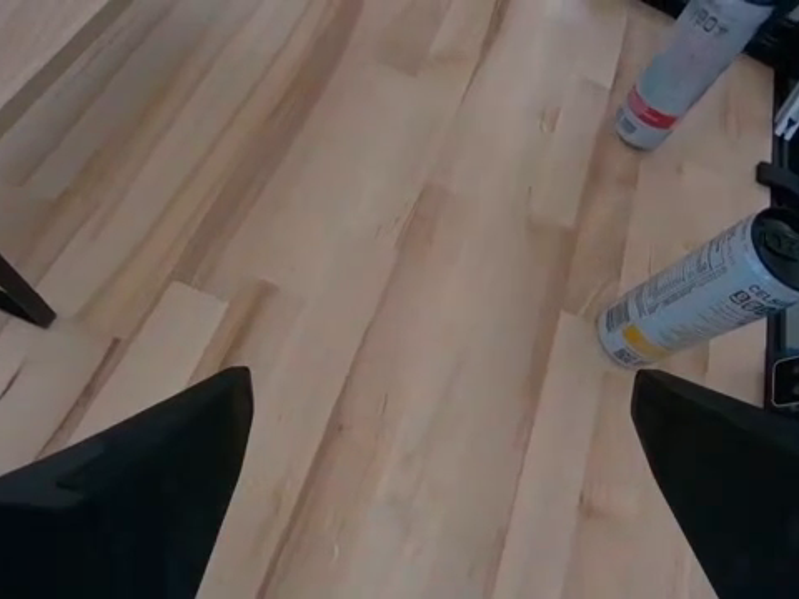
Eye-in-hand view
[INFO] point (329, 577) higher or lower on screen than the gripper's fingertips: lower
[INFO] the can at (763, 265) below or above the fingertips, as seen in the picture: above
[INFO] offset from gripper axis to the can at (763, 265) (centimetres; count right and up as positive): 18.5, -2.4
